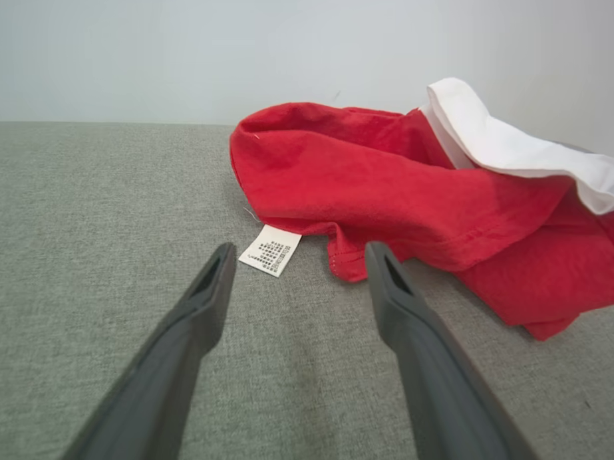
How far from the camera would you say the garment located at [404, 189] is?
0.177 m
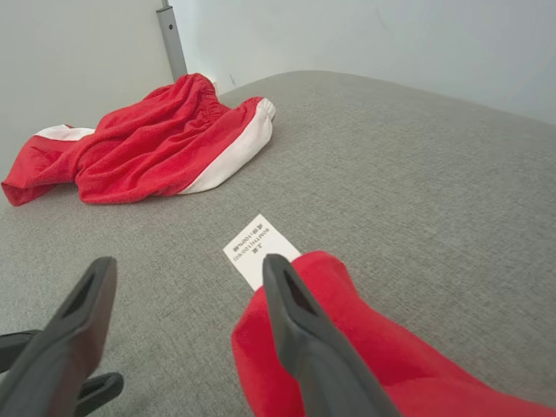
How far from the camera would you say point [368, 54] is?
0.613 m
